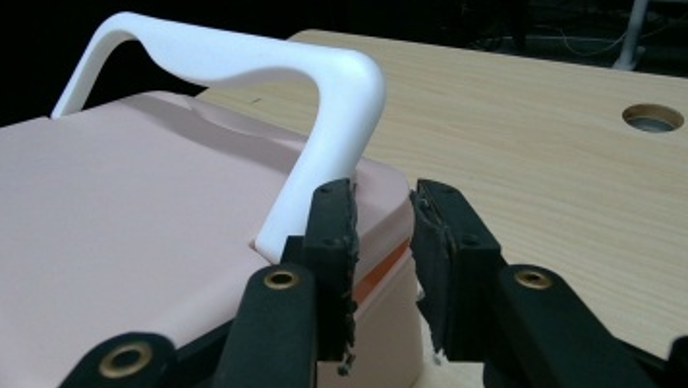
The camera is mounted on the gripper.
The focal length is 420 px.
Of the spot at pixel (586, 151) and the spot at pixel (667, 211), the camera is closer to the spot at pixel (667, 211).
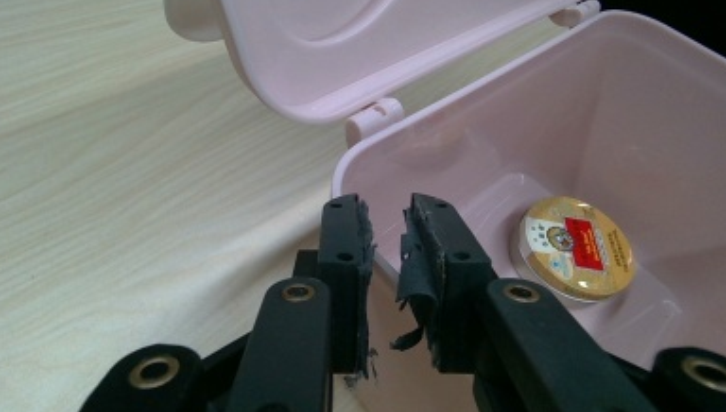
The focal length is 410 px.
Of the spot at pixel (316, 227) and the spot at pixel (539, 10), the camera is closer to the spot at pixel (539, 10).
